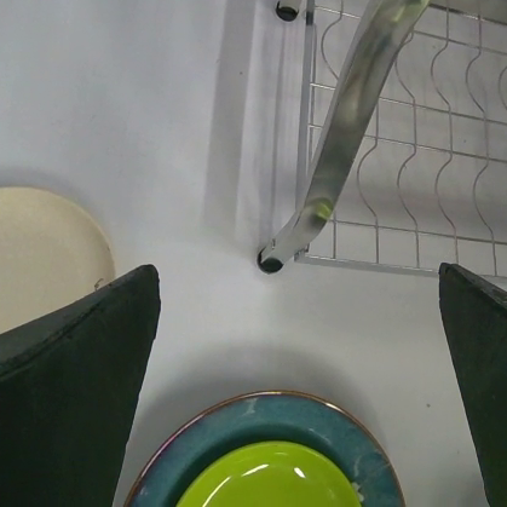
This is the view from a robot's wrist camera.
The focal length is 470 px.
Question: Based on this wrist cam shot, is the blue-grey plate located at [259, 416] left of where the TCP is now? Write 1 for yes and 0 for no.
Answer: 1

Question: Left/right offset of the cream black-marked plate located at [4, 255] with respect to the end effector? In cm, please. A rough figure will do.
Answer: 23 cm to the left or so.

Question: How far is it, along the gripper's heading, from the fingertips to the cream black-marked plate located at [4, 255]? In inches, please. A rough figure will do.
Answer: Roughly 5 in.

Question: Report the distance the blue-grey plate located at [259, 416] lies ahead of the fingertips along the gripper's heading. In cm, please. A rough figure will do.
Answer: Around 3 cm to go.

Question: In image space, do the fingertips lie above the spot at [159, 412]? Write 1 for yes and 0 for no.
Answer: 1.

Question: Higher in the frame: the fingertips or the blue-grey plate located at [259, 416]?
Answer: In the frame, the fingertips appear higher than the blue-grey plate located at [259, 416].

